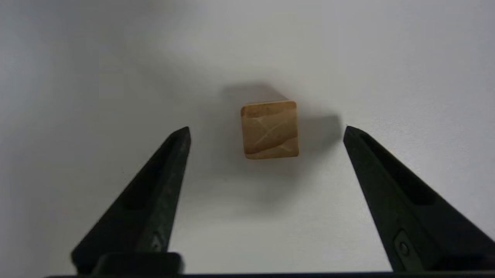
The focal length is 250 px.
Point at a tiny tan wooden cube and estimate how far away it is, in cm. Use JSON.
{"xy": [269, 129], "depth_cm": 11.2}
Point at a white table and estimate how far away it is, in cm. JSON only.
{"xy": [96, 77], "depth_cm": 14.0}
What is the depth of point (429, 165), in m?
0.14
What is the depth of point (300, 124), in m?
0.14
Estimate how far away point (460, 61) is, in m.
0.13
